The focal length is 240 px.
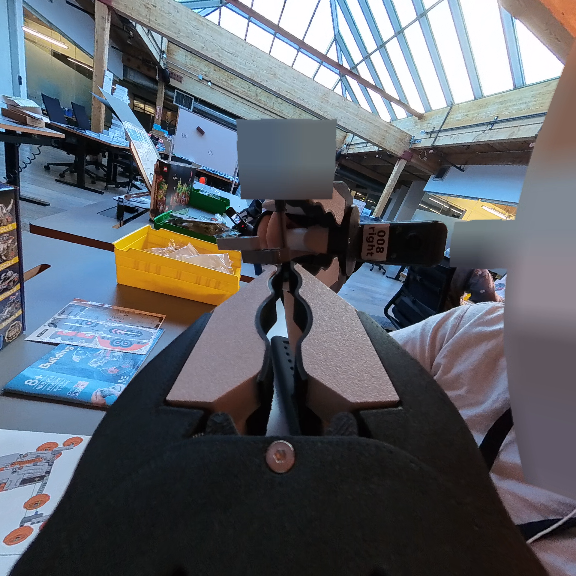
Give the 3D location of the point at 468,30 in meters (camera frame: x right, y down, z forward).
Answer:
(3.214, -4.601, 4.312)

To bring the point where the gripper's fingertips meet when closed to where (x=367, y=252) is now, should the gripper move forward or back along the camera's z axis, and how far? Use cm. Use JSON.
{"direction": "forward", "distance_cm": 11.5}

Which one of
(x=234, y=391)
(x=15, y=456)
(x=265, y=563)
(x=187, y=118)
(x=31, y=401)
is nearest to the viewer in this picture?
(x=265, y=563)

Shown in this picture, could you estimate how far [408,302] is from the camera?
1.94 meters

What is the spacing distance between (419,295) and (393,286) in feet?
10.26

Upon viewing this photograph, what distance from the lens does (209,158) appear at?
3.60 m

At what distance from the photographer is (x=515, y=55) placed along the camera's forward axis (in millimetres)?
4202

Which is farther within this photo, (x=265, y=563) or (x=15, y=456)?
(x=15, y=456)

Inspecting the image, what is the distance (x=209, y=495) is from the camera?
0.04 metres

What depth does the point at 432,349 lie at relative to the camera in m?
0.38

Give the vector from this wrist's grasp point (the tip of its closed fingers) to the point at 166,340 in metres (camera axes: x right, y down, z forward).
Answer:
(-0.235, 0.117, 0.316)

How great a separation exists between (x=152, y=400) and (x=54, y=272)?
676 mm

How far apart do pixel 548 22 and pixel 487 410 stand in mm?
3561

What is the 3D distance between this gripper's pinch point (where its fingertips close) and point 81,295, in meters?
0.55

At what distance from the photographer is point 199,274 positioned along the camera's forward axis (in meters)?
0.59

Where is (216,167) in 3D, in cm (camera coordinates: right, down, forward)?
(-108.8, -183.1, 367.3)

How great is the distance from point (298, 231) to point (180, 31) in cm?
682.6

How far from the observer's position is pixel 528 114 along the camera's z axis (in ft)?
13.81

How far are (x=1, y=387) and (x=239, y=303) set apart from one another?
16.10 inches

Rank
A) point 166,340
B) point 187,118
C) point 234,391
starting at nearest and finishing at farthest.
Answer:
point 234,391, point 166,340, point 187,118

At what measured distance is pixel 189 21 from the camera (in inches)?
179.51

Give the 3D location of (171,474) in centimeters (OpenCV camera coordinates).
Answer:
(-2.3, 3.7, 4.8)

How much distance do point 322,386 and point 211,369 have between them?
3.3 centimetres

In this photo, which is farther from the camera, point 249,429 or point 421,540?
point 249,429

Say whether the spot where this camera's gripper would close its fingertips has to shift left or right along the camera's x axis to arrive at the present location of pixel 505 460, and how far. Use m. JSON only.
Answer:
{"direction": "right", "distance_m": 0.229}

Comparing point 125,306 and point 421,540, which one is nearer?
point 421,540

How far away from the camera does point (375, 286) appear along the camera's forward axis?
4373mm
